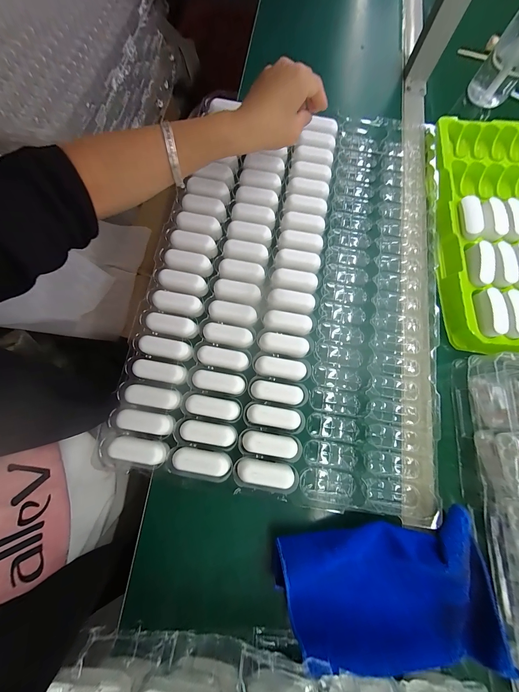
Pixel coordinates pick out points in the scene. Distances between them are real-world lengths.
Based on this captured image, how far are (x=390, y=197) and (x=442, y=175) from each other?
83 mm

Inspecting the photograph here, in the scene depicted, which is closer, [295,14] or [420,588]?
[420,588]

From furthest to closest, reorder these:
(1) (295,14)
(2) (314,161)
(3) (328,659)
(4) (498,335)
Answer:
1. (1) (295,14)
2. (2) (314,161)
3. (4) (498,335)
4. (3) (328,659)

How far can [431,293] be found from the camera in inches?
13.24

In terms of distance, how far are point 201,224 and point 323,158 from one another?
0.721ft

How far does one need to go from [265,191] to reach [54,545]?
47.9 cm

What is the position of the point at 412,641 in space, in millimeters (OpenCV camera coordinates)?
(154, 297, 245)

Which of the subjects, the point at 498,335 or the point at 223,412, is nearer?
the point at 223,412

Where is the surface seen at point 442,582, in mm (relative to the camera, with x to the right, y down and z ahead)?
(197, 254, 262)

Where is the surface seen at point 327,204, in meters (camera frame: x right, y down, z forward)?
(0.101, -0.212, 0.365)

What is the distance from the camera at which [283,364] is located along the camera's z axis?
30.2 cm

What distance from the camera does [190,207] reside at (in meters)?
0.36

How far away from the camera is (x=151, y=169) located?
10.94 inches

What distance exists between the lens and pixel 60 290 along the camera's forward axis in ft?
1.89

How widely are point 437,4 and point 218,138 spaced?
44.0cm

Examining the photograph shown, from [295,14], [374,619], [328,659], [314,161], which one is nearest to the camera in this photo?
[328,659]

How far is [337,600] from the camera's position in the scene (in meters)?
0.25

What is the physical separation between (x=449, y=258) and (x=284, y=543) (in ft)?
1.45

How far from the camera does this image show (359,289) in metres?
0.36

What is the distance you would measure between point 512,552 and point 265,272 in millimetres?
441

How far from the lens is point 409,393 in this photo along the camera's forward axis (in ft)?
1.05

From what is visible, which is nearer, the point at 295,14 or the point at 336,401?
the point at 336,401

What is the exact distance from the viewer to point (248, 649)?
21.6cm
